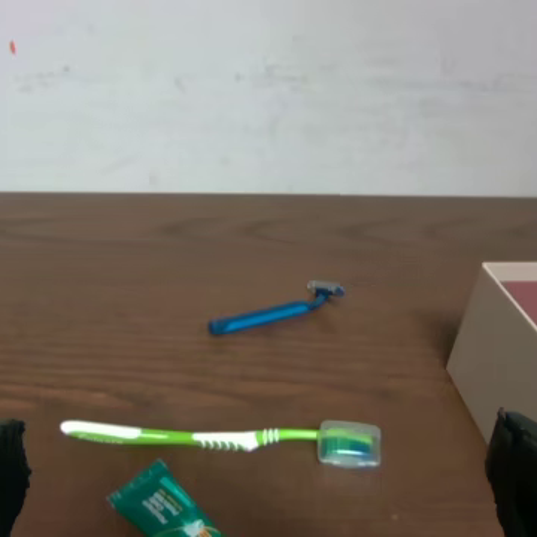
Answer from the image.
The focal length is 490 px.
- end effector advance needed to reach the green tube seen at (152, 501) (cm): 10.0
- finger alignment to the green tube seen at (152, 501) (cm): 4.9 to the left and 14.6 down
